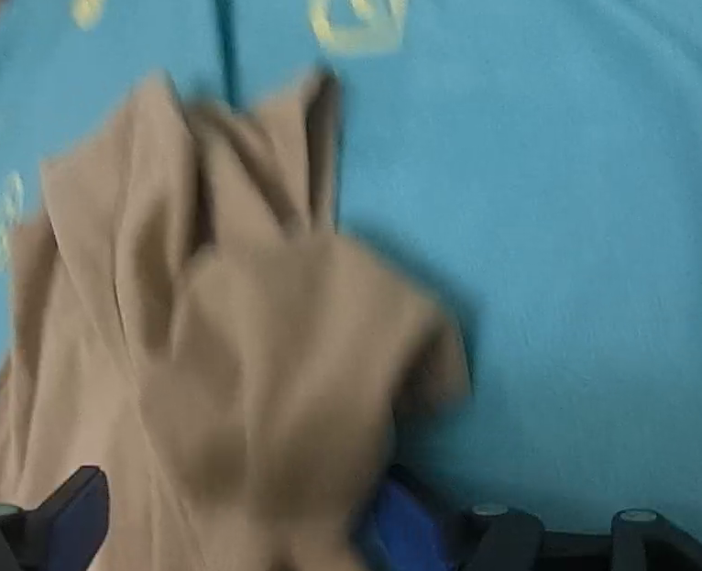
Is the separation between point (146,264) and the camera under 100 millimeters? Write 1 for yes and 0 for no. 0
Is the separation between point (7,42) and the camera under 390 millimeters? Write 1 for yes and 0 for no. 0
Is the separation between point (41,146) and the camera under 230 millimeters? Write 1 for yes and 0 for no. 0
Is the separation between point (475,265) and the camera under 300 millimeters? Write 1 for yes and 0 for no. 1
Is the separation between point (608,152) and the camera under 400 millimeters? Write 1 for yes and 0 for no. 1
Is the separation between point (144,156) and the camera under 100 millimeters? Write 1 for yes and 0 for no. 0
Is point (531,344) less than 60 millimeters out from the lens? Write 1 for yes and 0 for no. 0
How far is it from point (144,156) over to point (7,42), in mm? 531 millimeters
